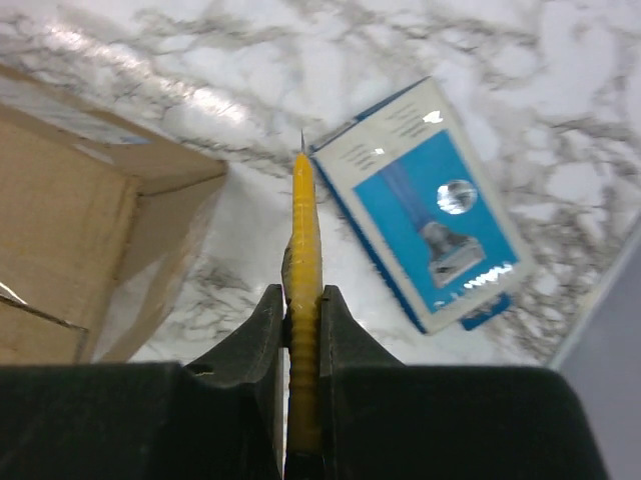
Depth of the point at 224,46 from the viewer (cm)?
32.4 cm
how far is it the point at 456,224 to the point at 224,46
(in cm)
24.4 cm
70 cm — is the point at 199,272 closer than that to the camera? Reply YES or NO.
YES
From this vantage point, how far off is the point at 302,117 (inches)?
13.3 in
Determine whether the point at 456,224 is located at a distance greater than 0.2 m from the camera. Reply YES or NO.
YES
